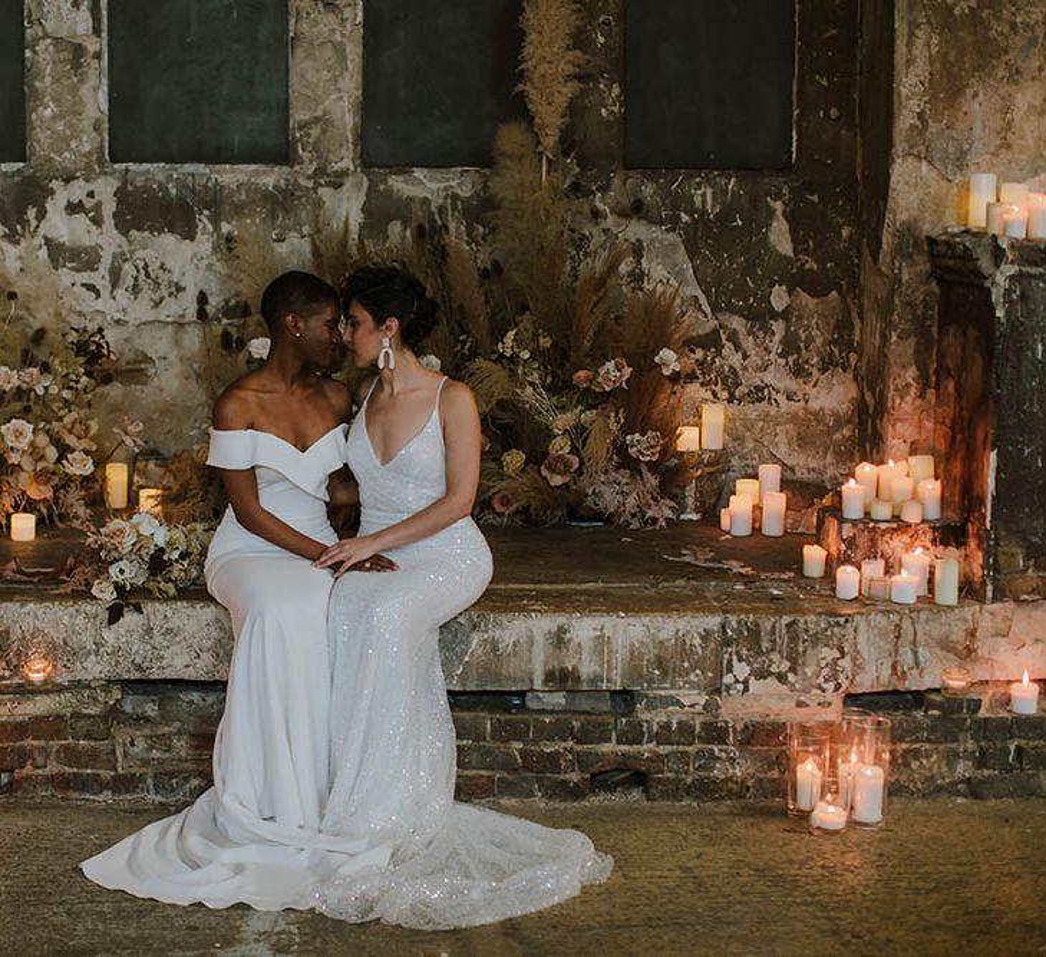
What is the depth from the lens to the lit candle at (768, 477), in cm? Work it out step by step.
Edge pixels: (769, 463), (769, 493)
True size across the view ≈ 11.4 cm
Size in the image = 493 − 463 = 30 px
Focal length ≈ 1950 px
Distance from the camera = focal length × true size ÷ size in the image = 1950 × 11.4 ÷ 30 = 741.0 cm
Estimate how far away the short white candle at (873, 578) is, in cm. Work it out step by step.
Edge pixels: (873, 558), (873, 597)
True size across the view ≈ 12.5 cm
Size in the image = 597 − 558 = 39 px
Distance from the camera = focal length × true size ÷ size in the image = 1950 × 12.5 ÷ 39 = 625.0 cm
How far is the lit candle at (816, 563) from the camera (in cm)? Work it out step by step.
Edge pixels: (814, 543), (814, 579)
True size across the view ≈ 11.7 cm
Size in the image = 579 − 543 = 36 px
Distance from the camera = focal length × true size ÷ size in the image = 1950 × 11.7 ÷ 36 = 633.8 cm
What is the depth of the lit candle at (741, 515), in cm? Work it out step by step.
Edge pixels: (741, 494), (741, 537)
True size across the view ≈ 16.0 cm
Size in the image = 537 − 494 = 43 px
Distance from the camera = focal length × true size ÷ size in the image = 1950 × 16.0 ÷ 43 = 725.6 cm
